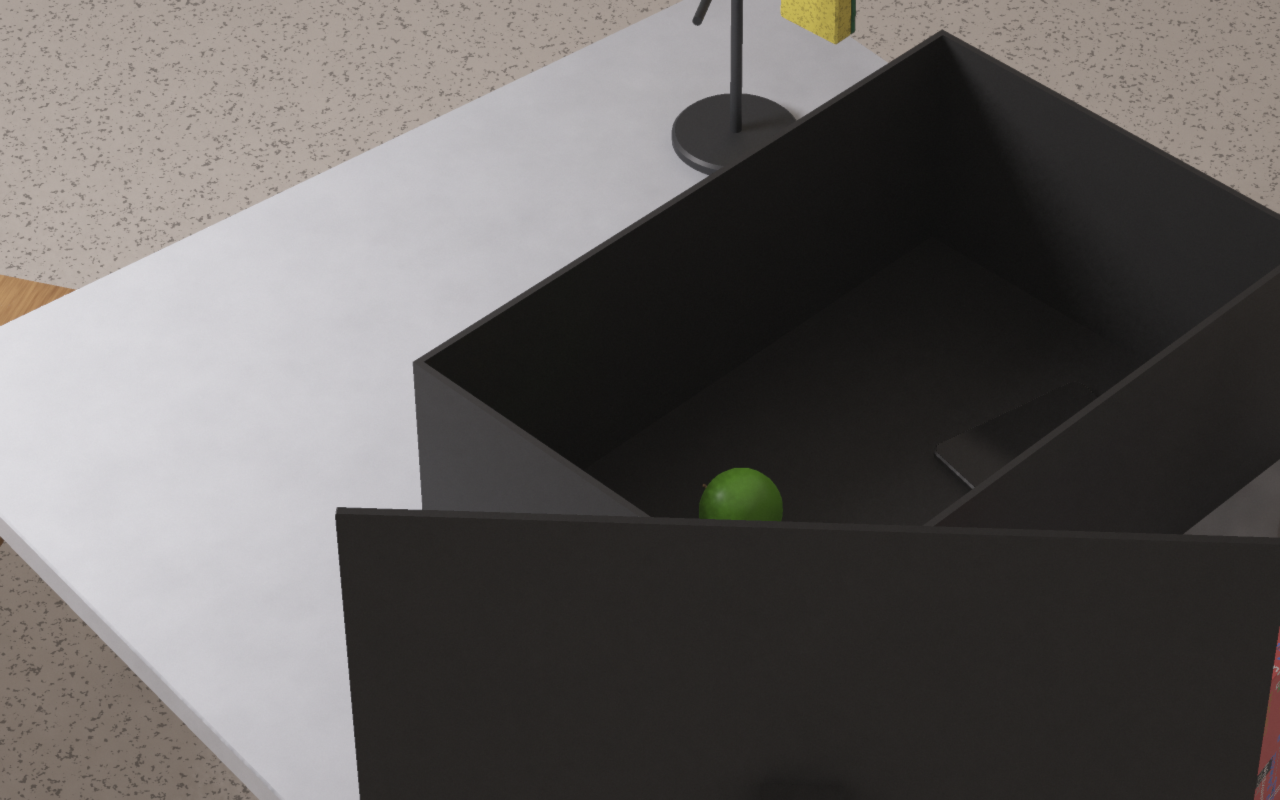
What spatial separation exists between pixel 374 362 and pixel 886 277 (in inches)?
17.73

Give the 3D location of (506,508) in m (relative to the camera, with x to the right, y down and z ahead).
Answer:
(-0.101, 0.082, 2.788)

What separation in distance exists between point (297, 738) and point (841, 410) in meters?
0.563

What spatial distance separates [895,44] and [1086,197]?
147.9 centimetres

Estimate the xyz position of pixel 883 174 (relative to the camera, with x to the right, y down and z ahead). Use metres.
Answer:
(0.207, -0.191, 3.130)

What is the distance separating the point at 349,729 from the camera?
2802 millimetres

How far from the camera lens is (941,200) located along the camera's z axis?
10.505 feet

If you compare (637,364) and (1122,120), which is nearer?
(637,364)

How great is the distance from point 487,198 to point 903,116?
40.4cm

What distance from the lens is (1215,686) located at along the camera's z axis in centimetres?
229.8

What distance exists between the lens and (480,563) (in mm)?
2263

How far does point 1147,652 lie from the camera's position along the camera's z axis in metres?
2.281

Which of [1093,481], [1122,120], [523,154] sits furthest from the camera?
[1122,120]

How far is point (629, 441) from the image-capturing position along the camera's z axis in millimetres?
3039

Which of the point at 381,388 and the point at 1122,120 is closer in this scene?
the point at 381,388

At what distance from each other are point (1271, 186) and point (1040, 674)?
2097mm

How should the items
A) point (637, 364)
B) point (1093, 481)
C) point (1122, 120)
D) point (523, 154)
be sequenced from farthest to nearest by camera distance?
point (1122, 120), point (523, 154), point (637, 364), point (1093, 481)

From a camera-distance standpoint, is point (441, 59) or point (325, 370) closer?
point (325, 370)

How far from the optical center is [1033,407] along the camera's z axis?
3054 millimetres

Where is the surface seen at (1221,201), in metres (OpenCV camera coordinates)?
(0.464, -0.158, 2.942)

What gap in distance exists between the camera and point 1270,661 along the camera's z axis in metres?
2.280

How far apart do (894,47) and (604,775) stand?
2254 millimetres

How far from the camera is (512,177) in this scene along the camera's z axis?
10.859 ft
